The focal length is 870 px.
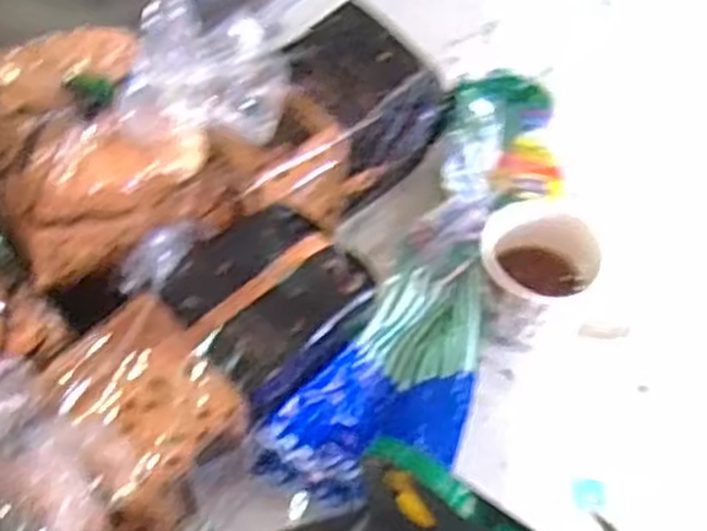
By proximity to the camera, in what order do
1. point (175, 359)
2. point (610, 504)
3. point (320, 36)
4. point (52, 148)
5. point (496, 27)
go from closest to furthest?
point (52, 148) < point (175, 359) < point (610, 504) < point (320, 36) < point (496, 27)

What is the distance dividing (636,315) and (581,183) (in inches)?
5.45

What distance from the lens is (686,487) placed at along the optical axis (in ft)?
2.051

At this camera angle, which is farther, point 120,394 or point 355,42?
point 355,42

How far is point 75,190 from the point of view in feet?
1.629

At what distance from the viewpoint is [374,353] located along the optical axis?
623mm

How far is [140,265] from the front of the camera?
1.874 ft

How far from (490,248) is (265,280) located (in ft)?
0.546

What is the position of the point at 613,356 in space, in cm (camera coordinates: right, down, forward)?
(19.7, 6.9, 67.7)

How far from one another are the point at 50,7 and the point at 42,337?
0.469m

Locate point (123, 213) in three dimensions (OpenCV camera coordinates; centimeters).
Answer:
(-14.0, -3.1, 52.3)

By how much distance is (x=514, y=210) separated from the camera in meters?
0.645

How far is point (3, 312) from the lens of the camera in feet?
1.702

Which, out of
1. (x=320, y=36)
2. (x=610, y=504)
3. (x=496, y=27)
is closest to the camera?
(x=610, y=504)

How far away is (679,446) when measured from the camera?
2.115 feet

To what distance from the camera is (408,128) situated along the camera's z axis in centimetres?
71.1

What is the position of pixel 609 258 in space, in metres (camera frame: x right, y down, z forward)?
(0.214, -0.006, 0.744)

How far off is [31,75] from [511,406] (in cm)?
40.0

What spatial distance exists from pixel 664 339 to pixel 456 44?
1.139 feet

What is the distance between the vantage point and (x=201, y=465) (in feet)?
1.820

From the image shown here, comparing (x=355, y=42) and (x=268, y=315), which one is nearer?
(x=268, y=315)

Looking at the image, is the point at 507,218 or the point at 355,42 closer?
the point at 507,218

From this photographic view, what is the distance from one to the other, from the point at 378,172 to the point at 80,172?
0.282 metres
